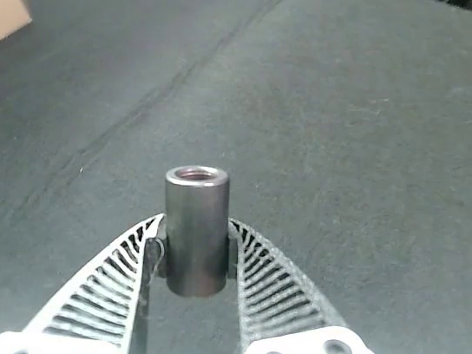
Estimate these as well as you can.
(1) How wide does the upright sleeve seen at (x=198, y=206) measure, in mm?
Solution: Roughly 19 millimeters
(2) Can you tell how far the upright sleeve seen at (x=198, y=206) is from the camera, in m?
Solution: Roughly 0.115 meters
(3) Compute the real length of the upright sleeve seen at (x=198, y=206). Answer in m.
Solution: Roughly 0.040 meters
